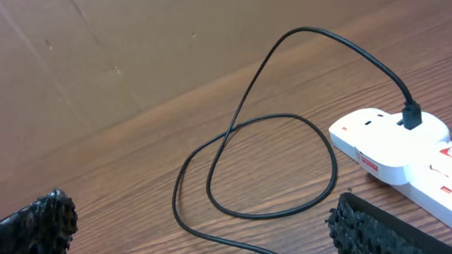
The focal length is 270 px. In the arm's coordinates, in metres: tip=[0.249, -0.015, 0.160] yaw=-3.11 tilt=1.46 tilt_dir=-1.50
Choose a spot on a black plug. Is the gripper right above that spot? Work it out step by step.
Black plug: at (412, 113)
Going straight down, the gripper lands: below the image
Error right in the image ≈ 0.142 m
Error up in the image ≈ 0.127 m
Image right, in the arm's axes = (cos(yaw), sin(yaw)) = (cos(-3.11), sin(-3.11)) = (-1.000, -0.032)
Image up, in the arm's axes = (-sin(yaw), cos(yaw)) = (0.032, -1.000)
Move = error right · image right + error up · image up = 0.142 · (-1.000, -0.032) + 0.127 · (0.032, -1.000) = (-0.138, -0.132) m
Goal = tip + move = (0.249, -0.015) + (-0.138, -0.132) = (0.111, -0.147) m
Length of the move = √((-0.138)² + (-0.132)²) = 0.191 m
Lined up (within 0.02 m)? 0.191 ≥ 0.02, so no
